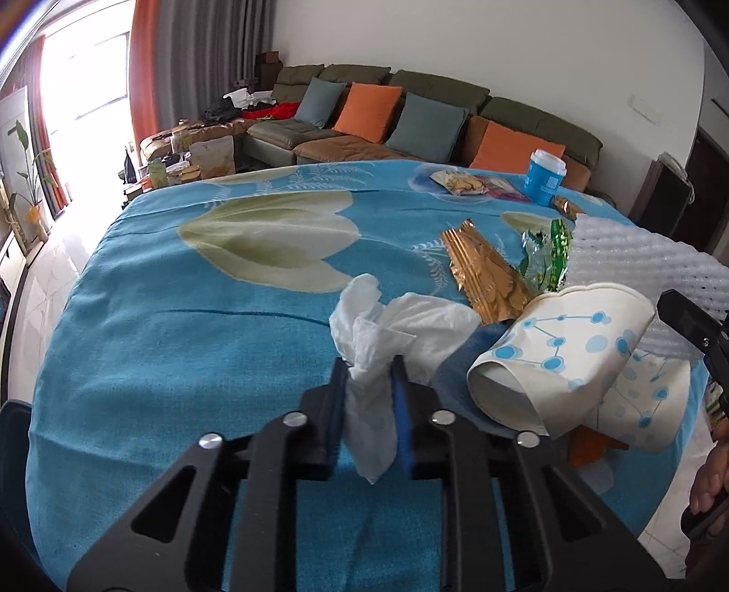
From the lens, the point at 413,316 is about 0.113m away.
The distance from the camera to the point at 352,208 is 0.236m.
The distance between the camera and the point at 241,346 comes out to 0.129m.
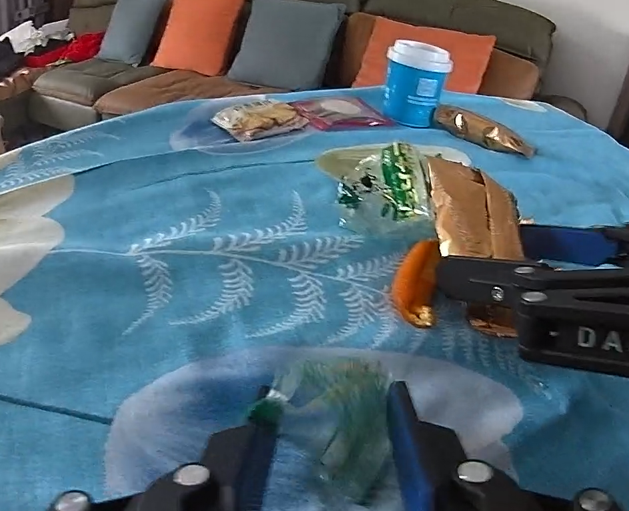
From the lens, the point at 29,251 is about 0.171m away.
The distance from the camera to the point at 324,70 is 1.407m.
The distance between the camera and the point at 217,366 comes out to 0.139m.
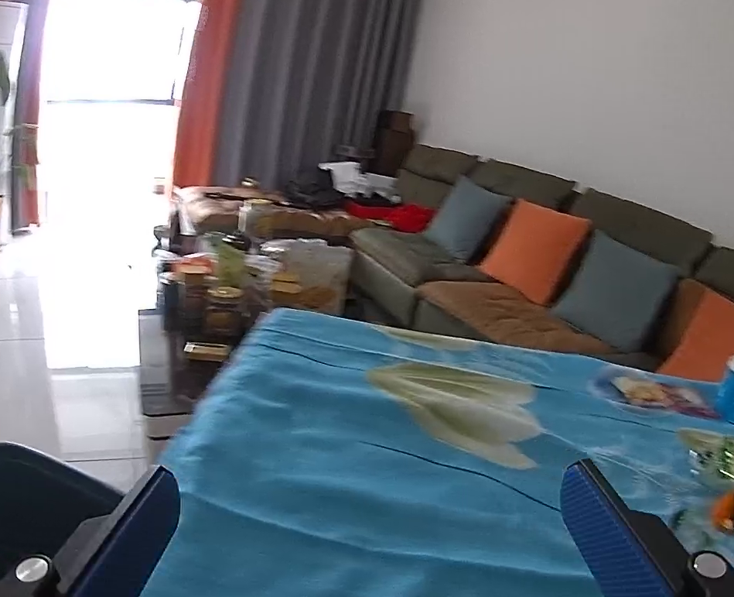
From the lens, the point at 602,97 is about 2.157m away.
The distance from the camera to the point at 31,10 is 2.359m.
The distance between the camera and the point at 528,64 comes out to 2.635m.
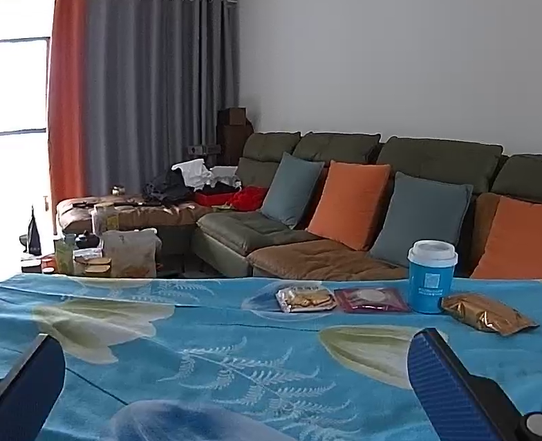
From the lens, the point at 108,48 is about 3.567m away.
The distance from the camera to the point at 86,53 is 3.473m.
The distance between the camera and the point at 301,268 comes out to 1.670m.
